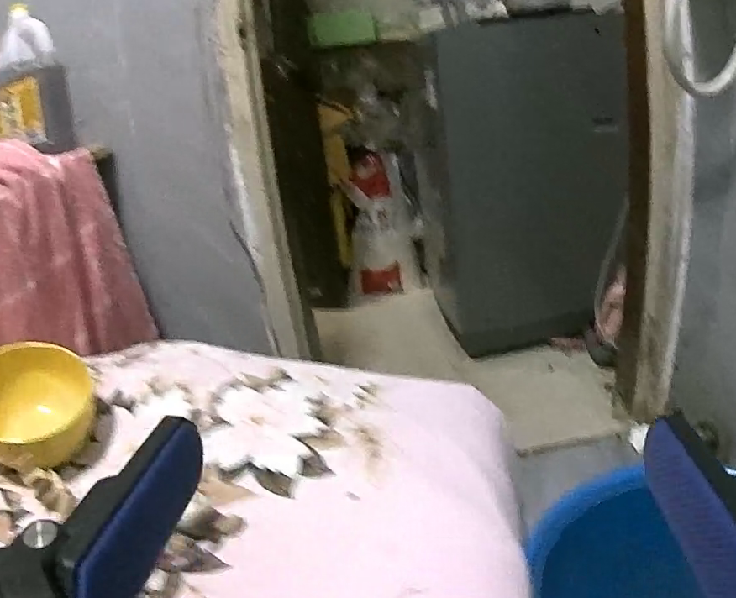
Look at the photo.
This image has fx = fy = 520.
Please tell me the depth of the spot at column 273, row 320 as seen from the camera. I need it in cm. Roughly is fine. Digits only.
Answer: 89
How far is the spot at column 452, row 108 from me, looking through this camera? I need it in cm. Roughly is fine. Digits only.
Answer: 107
Which is farther away in this picture, the spot at column 199, row 194 or the spot at column 558, row 23?
Answer: spot at column 558, row 23
